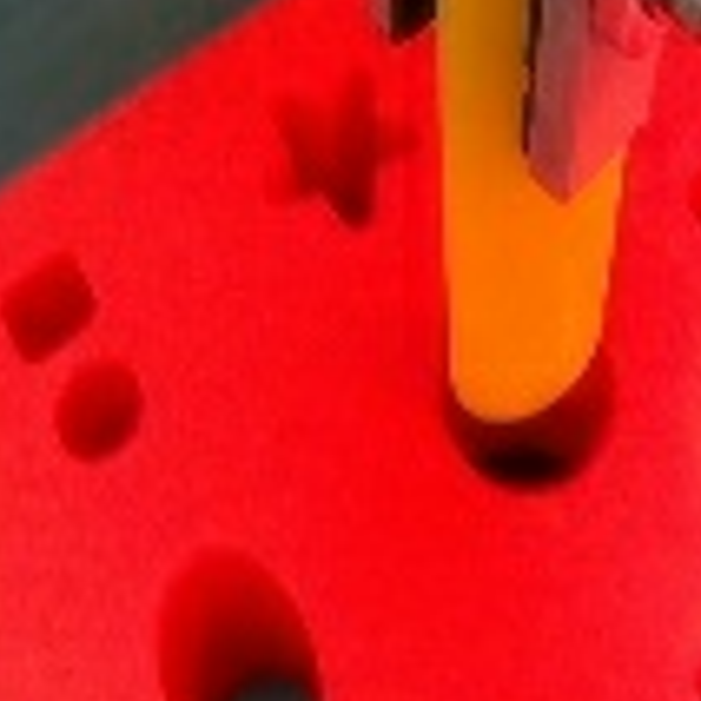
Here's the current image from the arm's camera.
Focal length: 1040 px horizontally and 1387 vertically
Q: At what distance from the camera does the board at (9, 538) appear? No need to be exact.
A: Approx. 209 mm
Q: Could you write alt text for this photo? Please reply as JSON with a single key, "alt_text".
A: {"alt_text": "Close-up of a gripper holding an orange peg at a round hole in a red board with other shaped holes."}
Q: Which of pixel (300, 241) and pixel (82, 16) is at the front, depth-wise?
A: Pixel (300, 241)
Q: Could you tell me how far apart the board at (9, 538) and pixel (664, 419) really are? No need to be exact.
A: Approx. 129 mm
Q: How far away does pixel (287, 486) sit from the point where this was shot? No need to be exact.
A: Approx. 206 mm
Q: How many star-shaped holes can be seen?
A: Just one
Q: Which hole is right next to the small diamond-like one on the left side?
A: A small round hole is right next to it.
